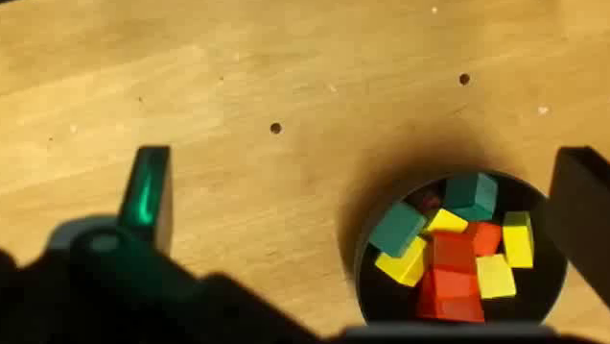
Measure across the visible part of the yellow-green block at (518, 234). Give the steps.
Actual size: about 4.5 cm
Edges: (518, 211), (518, 267)
Size in the image = 267 - 211 = 56 px
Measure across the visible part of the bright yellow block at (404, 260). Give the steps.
Actual size: about 4.1 cm
Edges: (392, 277), (420, 238)
Size in the image = sqrt((420 - 392)^2 + (277 - 238)^2) = 48 px
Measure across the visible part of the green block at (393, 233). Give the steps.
Actual size: about 4.4 cm
Edges: (381, 251), (411, 208)
Size in the image = sqrt((411 - 381)^2 + (251 - 208)^2) = 52 px
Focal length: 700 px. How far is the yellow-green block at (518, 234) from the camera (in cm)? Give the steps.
Distance = focal length * actual size / size in the image = 700 * 4.5 / 56 = 56.2 cm
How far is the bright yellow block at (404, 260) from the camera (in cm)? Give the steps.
Distance = focal length * actual size / size in the image = 700 * 4.1 / 48 = 59.8 cm
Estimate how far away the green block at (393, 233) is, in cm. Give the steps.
Distance = focal length * actual size / size in the image = 700 * 4.4 / 52 = 59.2 cm
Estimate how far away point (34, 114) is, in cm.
54.8
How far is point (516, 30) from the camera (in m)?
0.563
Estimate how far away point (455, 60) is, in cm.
56.5
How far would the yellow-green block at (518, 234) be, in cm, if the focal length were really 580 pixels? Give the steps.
Distance = focal length * actual size / size in the image = 580 * 4.5 / 56 = 46.6 cm
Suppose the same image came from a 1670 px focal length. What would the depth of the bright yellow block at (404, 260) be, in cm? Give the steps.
Distance = focal length * actual size / size in the image = 1670 * 4.1 / 48 = 142.6 cm
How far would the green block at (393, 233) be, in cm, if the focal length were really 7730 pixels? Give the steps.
Distance = focal length * actual size / size in the image = 7730 * 4.4 / 52 = 654.1 cm
